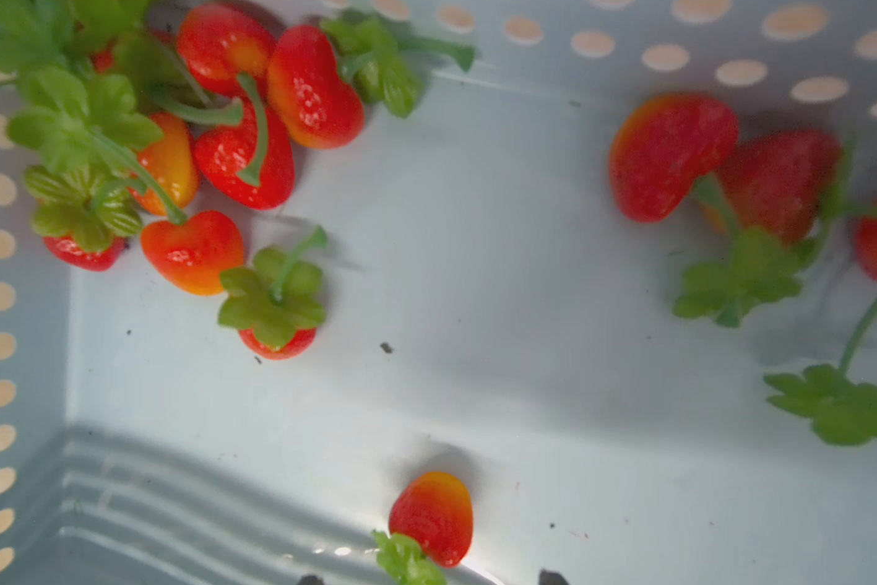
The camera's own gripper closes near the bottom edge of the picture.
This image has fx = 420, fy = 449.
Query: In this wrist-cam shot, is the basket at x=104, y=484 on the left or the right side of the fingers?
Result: left
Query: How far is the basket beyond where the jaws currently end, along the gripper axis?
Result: 0.055 meters
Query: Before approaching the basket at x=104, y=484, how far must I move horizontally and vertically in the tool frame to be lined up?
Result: left 0.127 meters, then down 0.030 meters
